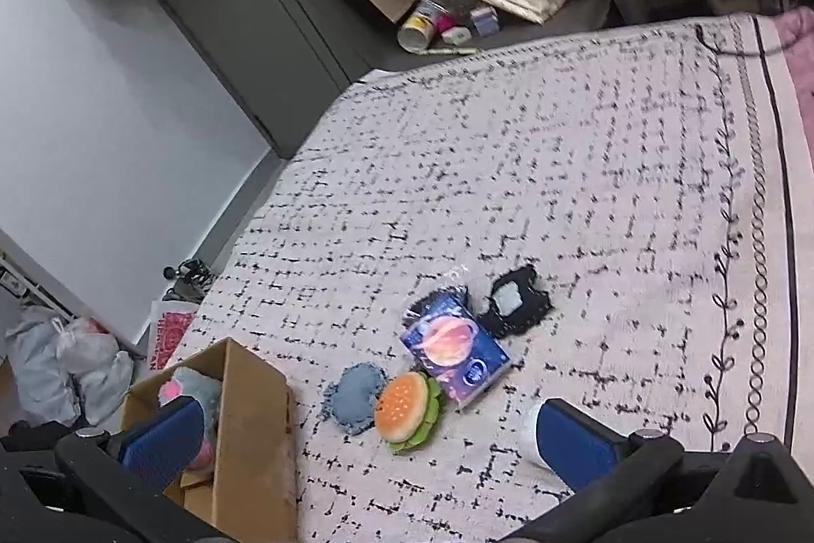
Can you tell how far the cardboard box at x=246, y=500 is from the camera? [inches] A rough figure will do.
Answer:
14
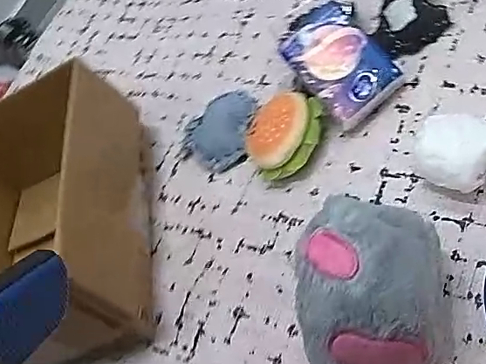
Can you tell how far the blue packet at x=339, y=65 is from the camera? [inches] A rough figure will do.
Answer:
16
